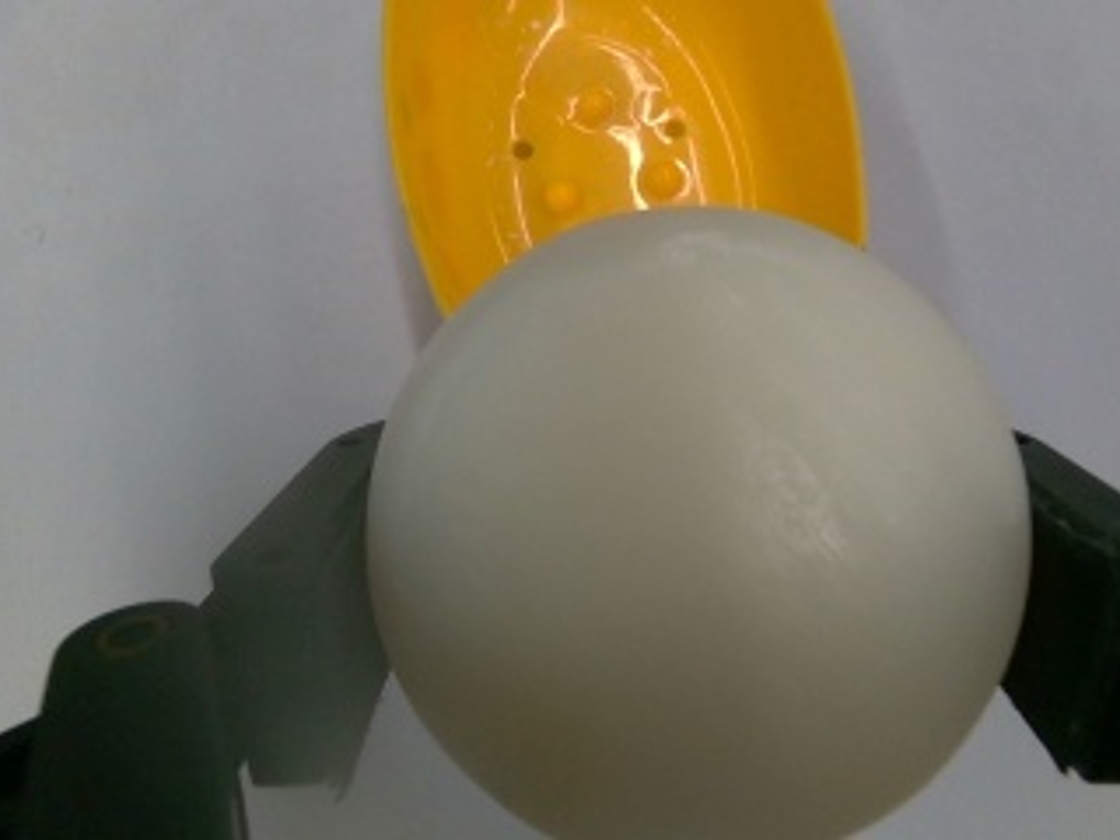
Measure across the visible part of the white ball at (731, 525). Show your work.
Real size ≈ 6.5 cm
Edge pixels: (372, 525), (1027, 525)
Apparent size = 1027 − 372 = 655 px
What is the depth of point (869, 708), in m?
0.068
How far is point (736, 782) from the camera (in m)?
0.068
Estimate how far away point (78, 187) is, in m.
0.176
